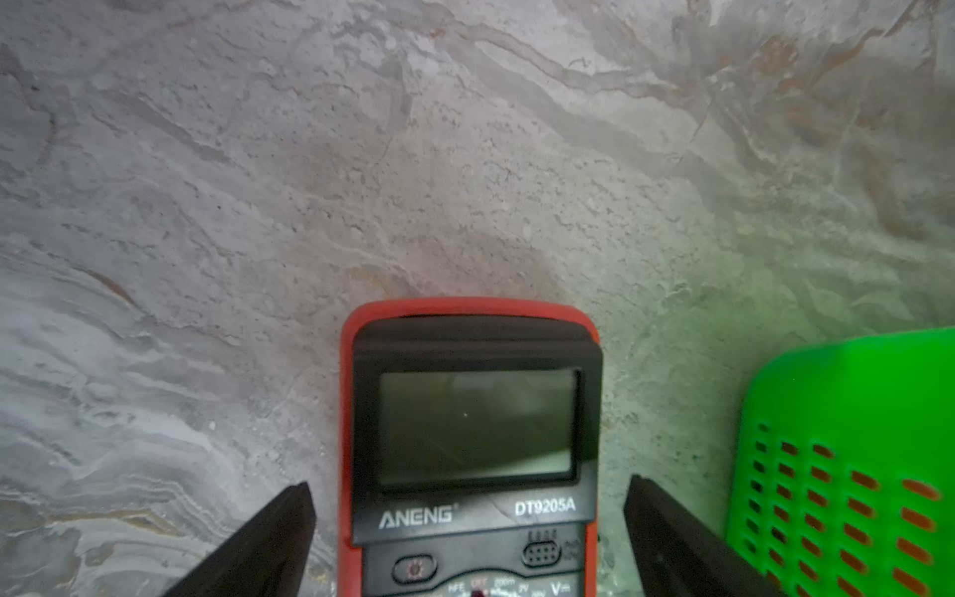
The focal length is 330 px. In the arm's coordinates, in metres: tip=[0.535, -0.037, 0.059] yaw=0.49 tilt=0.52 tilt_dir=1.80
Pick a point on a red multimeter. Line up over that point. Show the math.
Red multimeter: pixel (472, 430)
Going straight down, the gripper lands at: (465, 482)
Offset right in the image ~ 0.002 m
Offset up in the image ~ 0.015 m
Image right, in the arm's axes = (cos(yaw), sin(yaw)) = (cos(0.49), sin(0.49)) = (0.882, 0.471)
Image up, in the arm's axes = (-sin(yaw), cos(yaw)) = (-0.471, 0.882)
Move = offset right * image right + offset up * image up = 0.002 * (0.882, 0.471) + 0.015 * (-0.471, 0.882) = (-0.005, 0.014) m
Goal = tip + move = (0.535, -0.037) + (-0.005, 0.014) = (0.530, -0.023) m
Length of the move = sqrt((-0.005)**2 + 0.014**2) = 0.015 m
Lined up to begin with (within 0.02 m)? 0.015 < 0.02, so yes
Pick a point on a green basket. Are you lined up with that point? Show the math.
Green basket: pixel (853, 393)
Going straight down, the gripper lands at: (465, 482)
Offset right in the image ~ 0.121 m
Offset up in the image ~ 0.025 m
Image right, in the arm's axes = (cos(yaw), sin(yaw)) = (cos(0.49), sin(0.49)) = (0.882, 0.471)
Image up, in the arm's axes = (-sin(yaw), cos(yaw)) = (-0.471, 0.882)
Move = offset right * image right + offset up * image up = 0.121 * (0.882, 0.471) + 0.025 * (-0.471, 0.882) = (0.095, 0.079) m
Goal = tip + move = (0.535, -0.037) + (0.095, 0.079) = (0.630, 0.042) m
Length of the move = sqrt(0.095**2 + 0.079**2) = 0.124 m
Lined up (within 0.02 m)? 0.124 >= 0.02, so no
